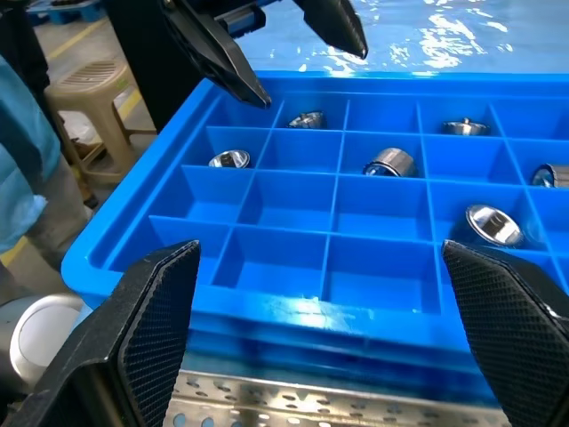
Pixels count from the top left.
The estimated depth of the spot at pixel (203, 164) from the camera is 26.2cm.
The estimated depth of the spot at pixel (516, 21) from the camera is 47.1cm.
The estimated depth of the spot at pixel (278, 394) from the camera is 16.0cm.
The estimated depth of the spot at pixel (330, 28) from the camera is 17.7cm.
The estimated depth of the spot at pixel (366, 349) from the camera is 14.1cm.
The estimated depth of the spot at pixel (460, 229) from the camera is 20.6cm.
